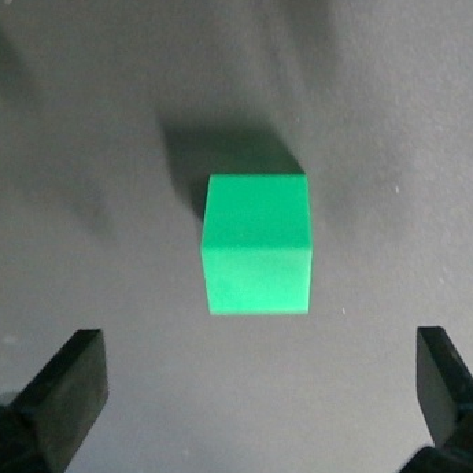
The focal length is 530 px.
Prompt: how long is the thing, the green cube seen at (x=257, y=244)
Give it in centimetres. No need to be exact. Tell me briefly.
Response: around 5cm

